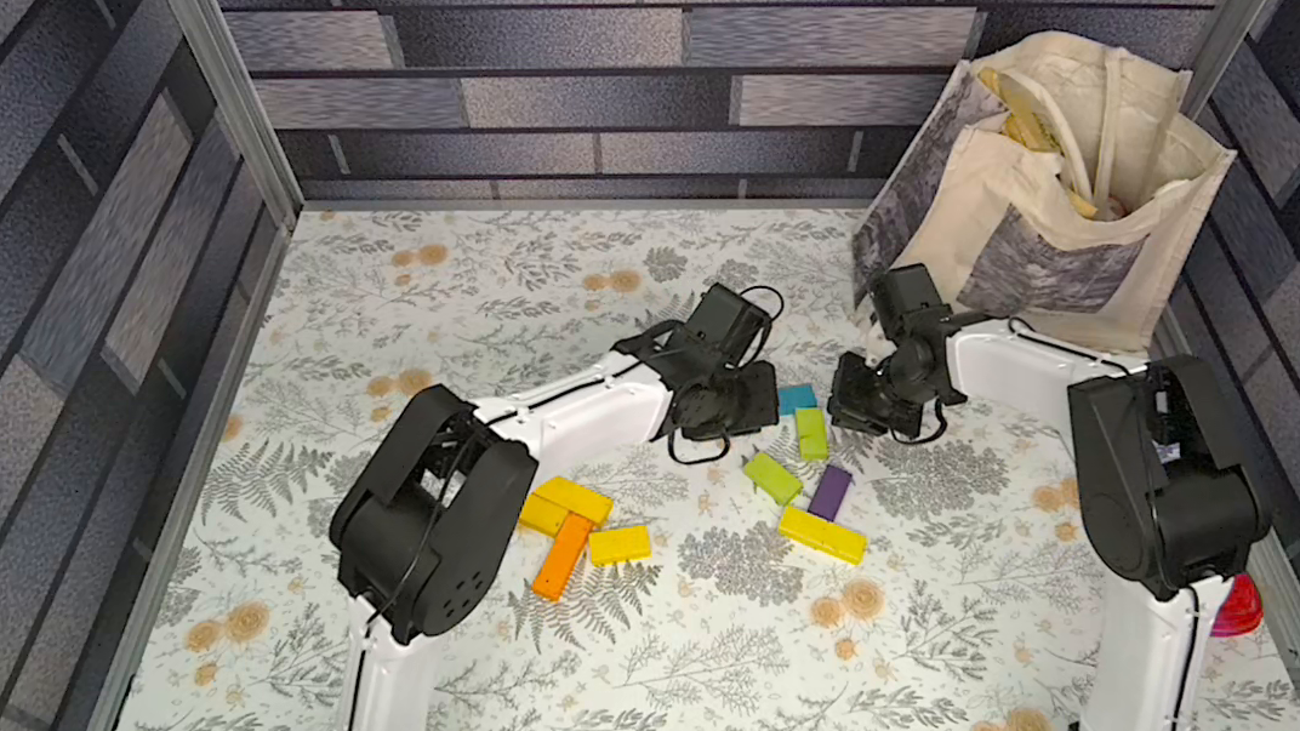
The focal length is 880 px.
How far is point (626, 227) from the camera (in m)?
1.214
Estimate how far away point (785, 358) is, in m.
1.076
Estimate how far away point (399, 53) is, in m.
1.088
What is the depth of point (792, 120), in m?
1.172
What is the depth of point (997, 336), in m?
0.713
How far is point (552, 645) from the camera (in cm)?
86.1
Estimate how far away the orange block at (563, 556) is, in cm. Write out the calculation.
Edge pixels: (543, 597), (583, 516)
True size ≈ 9.0 cm
Size in the image = √((583 − 543)² + (597 − 516)²) = 90 px
Distance from the camera = focal length × true size ÷ size in the image = 880 × 9.0 ÷ 90 = 88.0 cm
